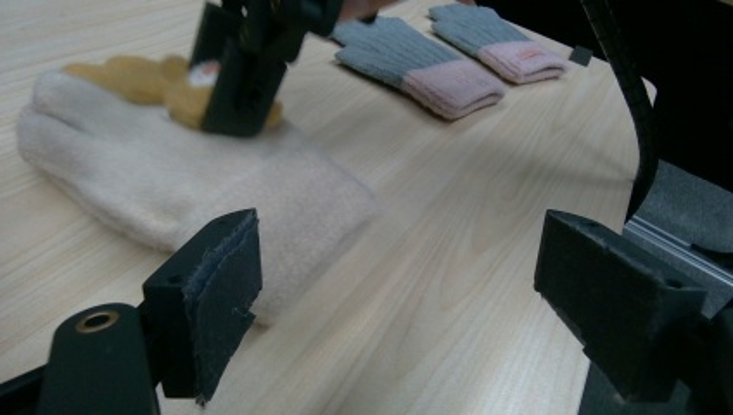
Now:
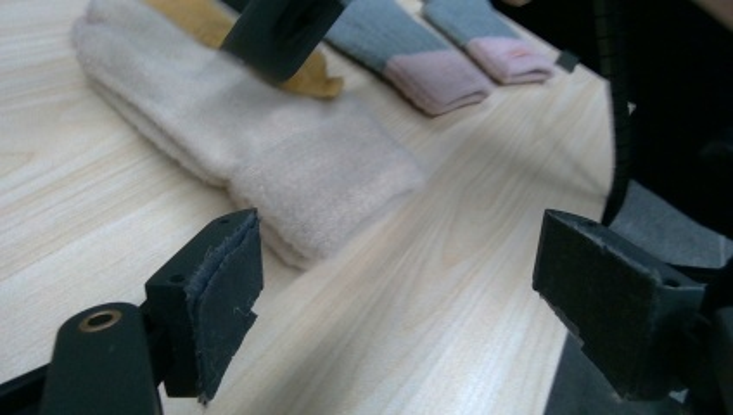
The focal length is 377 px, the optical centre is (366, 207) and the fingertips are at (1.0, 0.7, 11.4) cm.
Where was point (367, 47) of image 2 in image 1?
[384, 67]
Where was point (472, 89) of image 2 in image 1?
[487, 91]
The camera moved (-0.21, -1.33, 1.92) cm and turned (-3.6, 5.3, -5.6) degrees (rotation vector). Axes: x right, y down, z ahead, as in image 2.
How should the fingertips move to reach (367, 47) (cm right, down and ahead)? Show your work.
In image 1: (384, 67)
Lens distortion: small
With the camera's turn undone = (384, 67) rotated by (3.6, -5.3, 5.6) degrees = (364, 40)
Parallax in y = 40 - 47 = -7 px, too small to triangulate
Depth by eye ≈ 27.2 cm
Right of the camera = (x - centre x) * depth / focal length = (367 - 366) * 27.2 / 377 = 0.1 cm
Down from the camera = (y - centre y) * depth / focal length = (47 - 207) * 27.2 / 377 = -11.5 cm
Offset = (right, down, depth) - fingertips = (0.1, -11.5, 27.2) - (1.0, 0.7, 11.4) = (-0.9, -12.2, 15.8) cm
Would the fingertips close on that exact spot? no
